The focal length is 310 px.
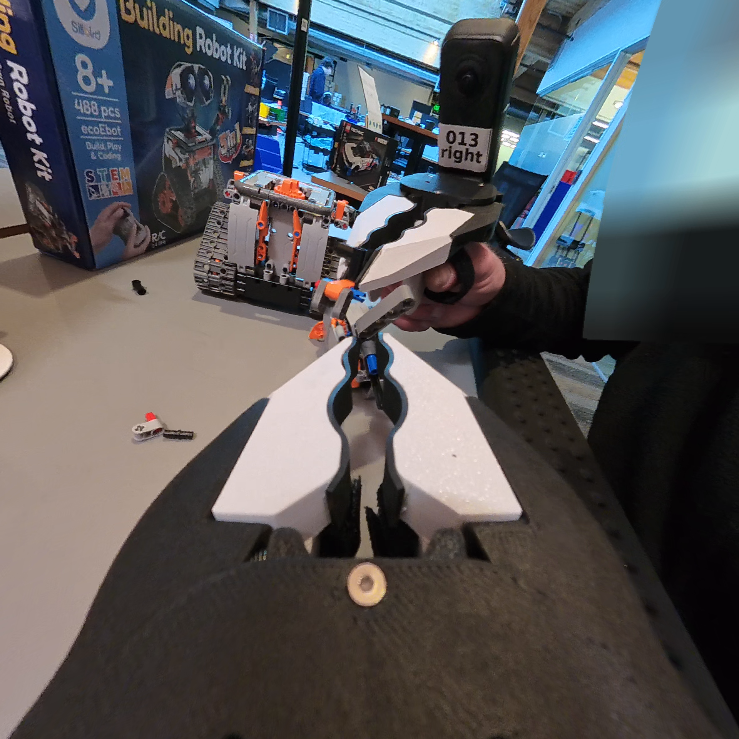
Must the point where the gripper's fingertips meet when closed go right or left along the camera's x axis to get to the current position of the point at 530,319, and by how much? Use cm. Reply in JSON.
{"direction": "right", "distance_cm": 17.4}

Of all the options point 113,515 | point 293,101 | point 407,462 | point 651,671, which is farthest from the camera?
point 293,101

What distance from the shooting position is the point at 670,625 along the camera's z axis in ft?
0.565

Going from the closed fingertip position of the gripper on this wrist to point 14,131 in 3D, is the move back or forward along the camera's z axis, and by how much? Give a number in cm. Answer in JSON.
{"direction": "forward", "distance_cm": 8.7}

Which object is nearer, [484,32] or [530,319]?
[484,32]

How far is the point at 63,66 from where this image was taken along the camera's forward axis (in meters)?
0.220

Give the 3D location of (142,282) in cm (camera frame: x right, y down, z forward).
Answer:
(-23.0, -8.8, 31.4)

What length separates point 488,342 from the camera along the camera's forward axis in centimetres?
37.0

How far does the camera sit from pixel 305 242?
0.959 ft

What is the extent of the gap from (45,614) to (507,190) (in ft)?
8.973

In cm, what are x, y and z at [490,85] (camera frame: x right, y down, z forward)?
(7.4, -17.4, 19.0)

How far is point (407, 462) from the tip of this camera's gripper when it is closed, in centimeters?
8.7

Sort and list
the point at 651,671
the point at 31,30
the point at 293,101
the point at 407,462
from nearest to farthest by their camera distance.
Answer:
the point at 651,671
the point at 407,462
the point at 31,30
the point at 293,101

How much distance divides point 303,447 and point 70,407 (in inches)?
8.04

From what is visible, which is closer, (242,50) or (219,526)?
(219,526)

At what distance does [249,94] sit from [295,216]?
29.2cm

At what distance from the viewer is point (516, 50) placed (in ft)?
0.585

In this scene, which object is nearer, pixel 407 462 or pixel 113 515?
pixel 407 462

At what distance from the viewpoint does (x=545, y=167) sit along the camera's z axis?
4557 millimetres

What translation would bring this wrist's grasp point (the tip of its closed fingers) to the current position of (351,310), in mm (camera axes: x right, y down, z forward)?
(-13, -29, 84)

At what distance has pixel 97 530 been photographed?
149 mm

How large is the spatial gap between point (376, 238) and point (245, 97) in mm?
412

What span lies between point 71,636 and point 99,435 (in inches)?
3.95

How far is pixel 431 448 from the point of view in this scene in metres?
0.078

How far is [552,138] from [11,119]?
621.9 centimetres

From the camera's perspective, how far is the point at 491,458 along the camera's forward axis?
75 mm

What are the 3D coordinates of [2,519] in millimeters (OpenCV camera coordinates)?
(-169, 69, 142)
